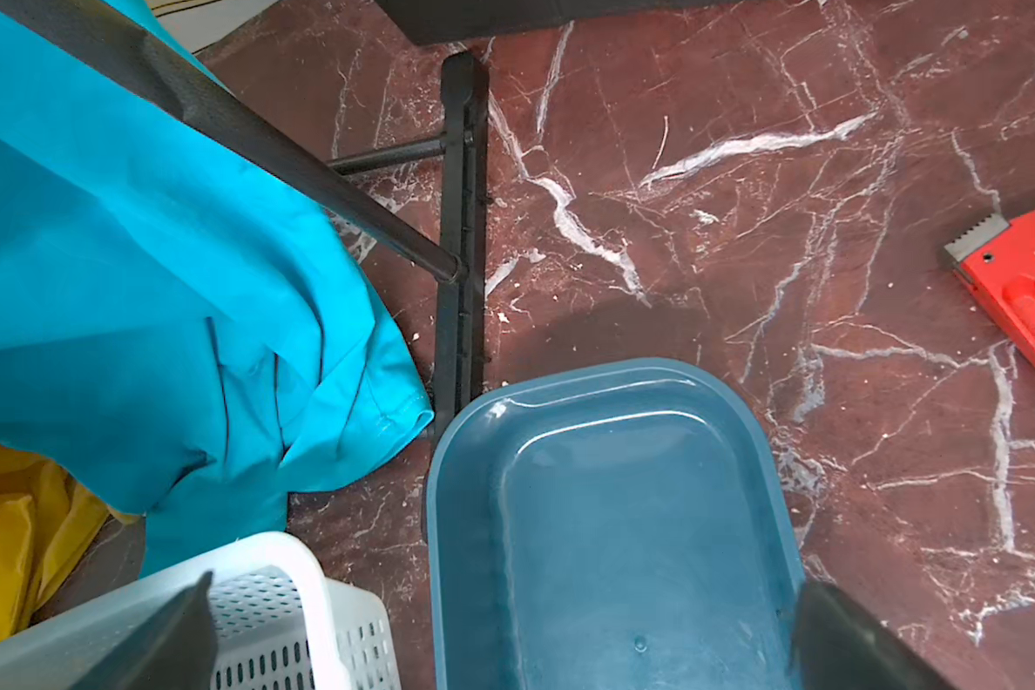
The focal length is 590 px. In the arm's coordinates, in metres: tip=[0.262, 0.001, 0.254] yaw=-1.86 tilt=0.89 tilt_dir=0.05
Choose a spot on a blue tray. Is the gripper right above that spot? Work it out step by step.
Blue tray: pixel (632, 535)
Spot straight below the gripper: (680, 547)
Error right in the image ≈ -0.025 m
Error up in the image ≈ 0.005 m
Image right, in the arm's axes = (cos(yaw), sin(yaw)) = (cos(-1.86), sin(-1.86)) = (-0.285, -0.958)
Image up, in the arm's axes = (-sin(yaw), cos(yaw)) = (0.958, -0.285)
Move = error right × image right + error up × image up = -0.025 × (-0.285, -0.958) + 0.005 × (0.958, -0.285) = (0.012, 0.023) m
New position = tip + move = (0.262, 0.001) + (0.012, 0.023) = (0.274, 0.024) m
Distance to move = √(0.012² + 0.023²) = 0.026 m
Lined up (within 0.02 m)? 0.026 ≥ 0.02, so no
